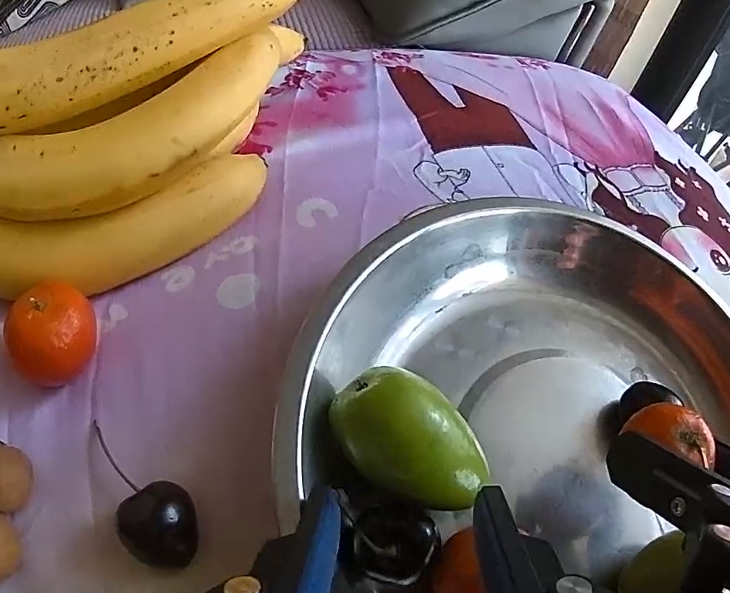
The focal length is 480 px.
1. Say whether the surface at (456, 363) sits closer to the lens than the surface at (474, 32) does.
yes
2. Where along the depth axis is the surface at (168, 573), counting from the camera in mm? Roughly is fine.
approximately 125 millimeters
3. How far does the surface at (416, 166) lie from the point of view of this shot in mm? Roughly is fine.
approximately 263 millimeters
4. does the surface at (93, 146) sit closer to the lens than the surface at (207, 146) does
yes
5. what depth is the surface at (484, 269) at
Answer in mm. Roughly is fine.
approximately 206 millimeters
